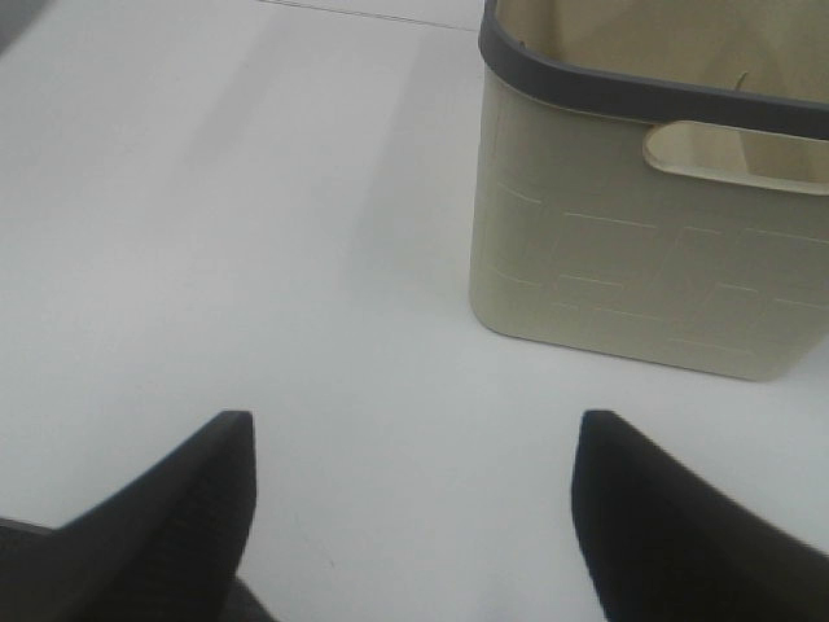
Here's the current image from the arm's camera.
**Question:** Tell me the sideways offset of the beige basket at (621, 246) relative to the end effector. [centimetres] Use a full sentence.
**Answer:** The lateral move that lines the hand up with the beige basket at (621, 246) is 10.5 centimetres to the right.

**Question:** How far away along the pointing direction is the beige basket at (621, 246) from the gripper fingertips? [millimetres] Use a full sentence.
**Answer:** The approach depth from the fingertips to the beige basket at (621, 246) is about 200 millimetres.

